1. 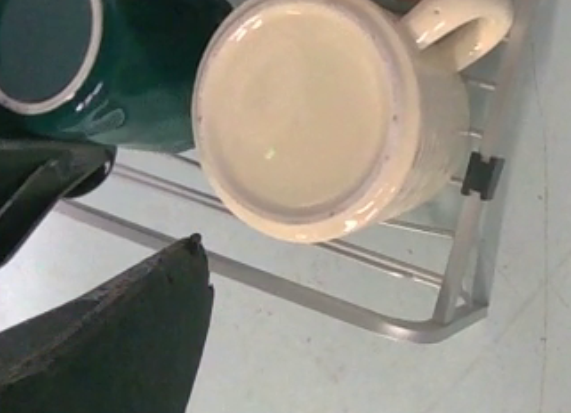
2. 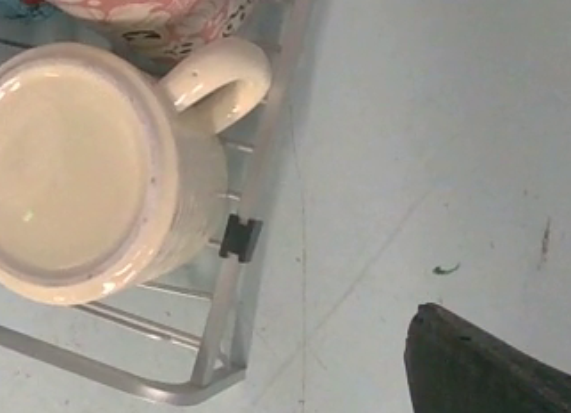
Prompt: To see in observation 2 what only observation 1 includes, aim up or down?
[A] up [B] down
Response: B

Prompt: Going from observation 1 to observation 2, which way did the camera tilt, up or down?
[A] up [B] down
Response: A

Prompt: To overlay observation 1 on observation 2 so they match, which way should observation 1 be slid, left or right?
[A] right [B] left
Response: B

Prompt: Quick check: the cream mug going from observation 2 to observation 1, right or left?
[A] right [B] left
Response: A

